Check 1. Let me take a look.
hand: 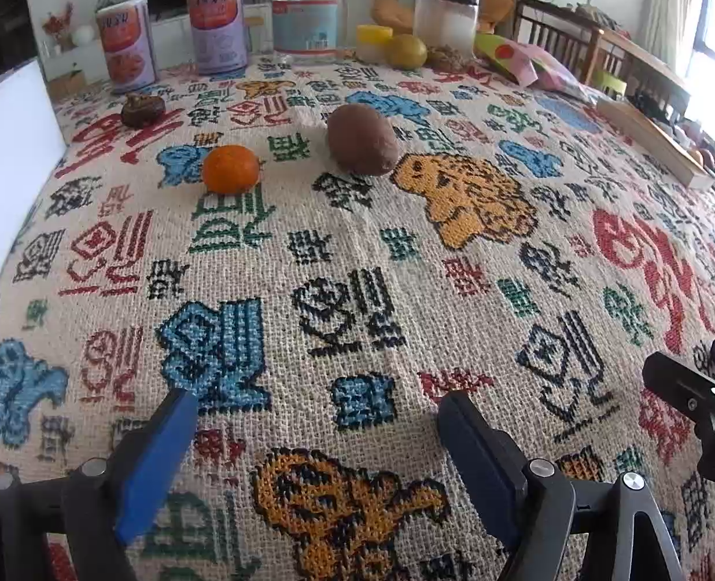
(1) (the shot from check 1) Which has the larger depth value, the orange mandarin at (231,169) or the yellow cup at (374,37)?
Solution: The yellow cup.
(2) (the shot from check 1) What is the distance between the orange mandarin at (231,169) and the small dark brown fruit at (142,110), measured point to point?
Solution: 158 millimeters.
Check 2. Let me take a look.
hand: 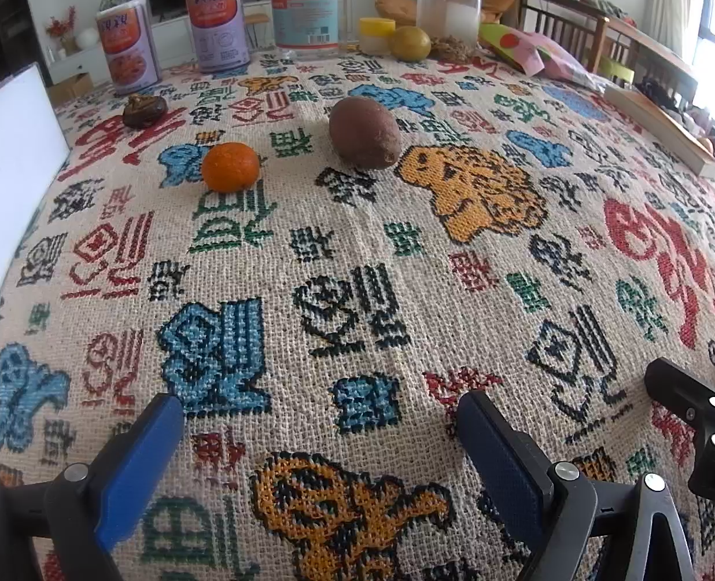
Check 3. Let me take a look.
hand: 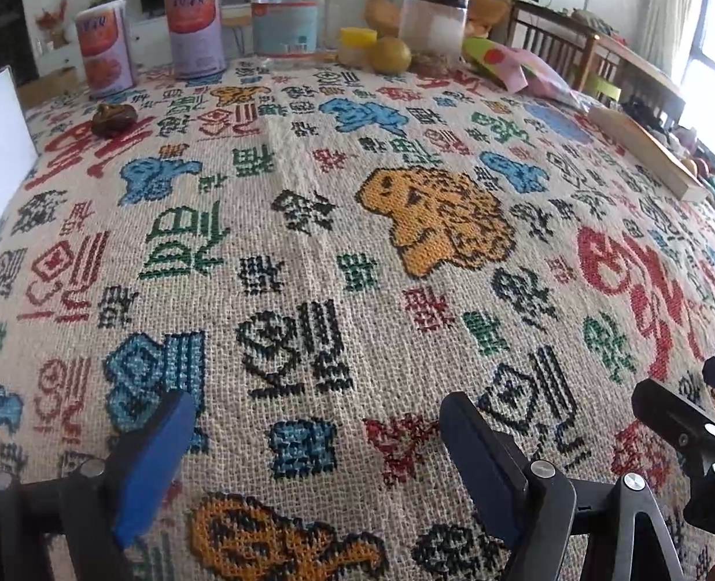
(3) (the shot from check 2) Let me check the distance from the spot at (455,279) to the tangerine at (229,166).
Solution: 128 millimeters.
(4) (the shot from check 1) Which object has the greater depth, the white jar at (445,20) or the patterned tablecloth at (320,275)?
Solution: The white jar.
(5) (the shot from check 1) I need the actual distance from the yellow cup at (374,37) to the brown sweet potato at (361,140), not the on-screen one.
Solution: 298 millimeters.
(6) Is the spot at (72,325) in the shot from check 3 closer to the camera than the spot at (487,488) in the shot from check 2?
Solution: No.
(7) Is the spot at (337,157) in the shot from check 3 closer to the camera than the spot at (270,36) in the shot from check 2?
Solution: Yes.
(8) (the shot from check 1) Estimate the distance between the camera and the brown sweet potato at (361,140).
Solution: 187 millimeters.
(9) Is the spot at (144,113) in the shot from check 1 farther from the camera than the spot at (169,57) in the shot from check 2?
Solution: No.
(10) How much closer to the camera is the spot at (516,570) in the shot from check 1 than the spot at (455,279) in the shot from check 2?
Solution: 110 millimeters.
